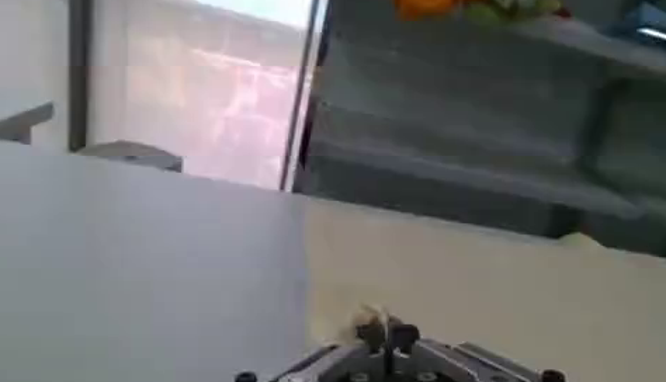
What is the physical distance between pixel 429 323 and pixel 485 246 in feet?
0.63

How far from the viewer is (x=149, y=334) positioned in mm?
254

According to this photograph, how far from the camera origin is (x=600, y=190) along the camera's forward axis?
48.02 inches

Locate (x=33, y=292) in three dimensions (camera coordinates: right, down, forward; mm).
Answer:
(-170, 58, 268)

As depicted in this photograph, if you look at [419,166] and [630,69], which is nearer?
[419,166]

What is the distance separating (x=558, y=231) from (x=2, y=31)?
1.86 metres

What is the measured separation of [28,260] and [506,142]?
1380 mm

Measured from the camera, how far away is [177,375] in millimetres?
230

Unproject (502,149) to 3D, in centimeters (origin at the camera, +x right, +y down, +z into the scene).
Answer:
(51.4, -12.5, 138.8)

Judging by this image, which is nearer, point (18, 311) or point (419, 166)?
point (18, 311)

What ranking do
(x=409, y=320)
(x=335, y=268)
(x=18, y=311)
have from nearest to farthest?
(x=18, y=311) < (x=409, y=320) < (x=335, y=268)

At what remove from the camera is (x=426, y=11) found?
938mm

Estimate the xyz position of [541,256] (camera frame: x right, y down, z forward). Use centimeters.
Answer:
(22.8, 7.1, 49.1)

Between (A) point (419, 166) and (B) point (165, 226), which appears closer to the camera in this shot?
(B) point (165, 226)

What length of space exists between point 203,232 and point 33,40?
144.8cm

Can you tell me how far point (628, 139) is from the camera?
4.719 ft

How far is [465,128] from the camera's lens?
142.0 centimetres

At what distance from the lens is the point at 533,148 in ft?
4.78

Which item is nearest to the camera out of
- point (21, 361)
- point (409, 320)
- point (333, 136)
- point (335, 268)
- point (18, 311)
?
point (21, 361)

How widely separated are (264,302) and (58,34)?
1.52 metres

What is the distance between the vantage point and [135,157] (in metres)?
1.39

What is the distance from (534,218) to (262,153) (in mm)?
935

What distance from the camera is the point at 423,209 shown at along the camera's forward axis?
1.47 metres
